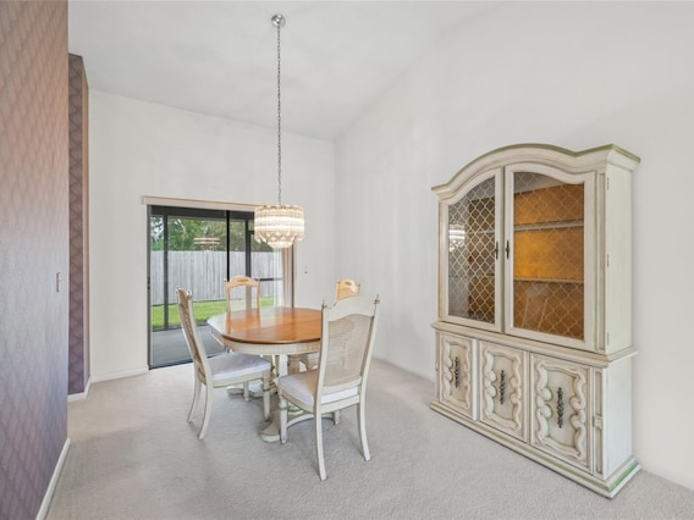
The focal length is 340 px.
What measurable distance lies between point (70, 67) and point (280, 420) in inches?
136

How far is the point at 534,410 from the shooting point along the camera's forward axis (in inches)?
85.5

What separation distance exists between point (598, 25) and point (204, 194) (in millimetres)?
3942

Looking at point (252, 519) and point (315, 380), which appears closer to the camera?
point (252, 519)

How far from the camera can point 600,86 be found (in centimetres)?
224

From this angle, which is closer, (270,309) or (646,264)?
(646,264)

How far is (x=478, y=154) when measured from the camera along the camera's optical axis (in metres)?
3.07

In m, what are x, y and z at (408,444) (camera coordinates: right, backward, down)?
(0.42, -2.35, 1.27)

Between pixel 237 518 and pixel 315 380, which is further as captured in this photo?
pixel 315 380

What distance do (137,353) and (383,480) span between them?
3.11 m

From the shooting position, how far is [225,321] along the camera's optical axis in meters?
2.83

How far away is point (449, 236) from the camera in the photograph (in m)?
2.82

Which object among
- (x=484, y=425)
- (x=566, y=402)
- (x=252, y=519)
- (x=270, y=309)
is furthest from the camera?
(x=270, y=309)

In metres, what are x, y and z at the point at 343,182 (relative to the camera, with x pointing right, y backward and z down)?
(-0.04, -4.98, -1.12)

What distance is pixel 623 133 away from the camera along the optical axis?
2.13 m

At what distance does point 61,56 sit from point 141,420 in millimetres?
2624

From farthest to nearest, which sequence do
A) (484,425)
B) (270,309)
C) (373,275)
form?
(373,275) > (270,309) > (484,425)

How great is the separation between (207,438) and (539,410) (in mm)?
2245

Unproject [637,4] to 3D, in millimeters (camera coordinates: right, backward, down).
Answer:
(1758, -2064, -1550)

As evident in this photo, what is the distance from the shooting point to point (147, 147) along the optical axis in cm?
384

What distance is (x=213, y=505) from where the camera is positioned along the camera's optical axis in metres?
1.81

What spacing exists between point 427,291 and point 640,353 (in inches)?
71.4

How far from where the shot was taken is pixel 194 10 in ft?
9.00
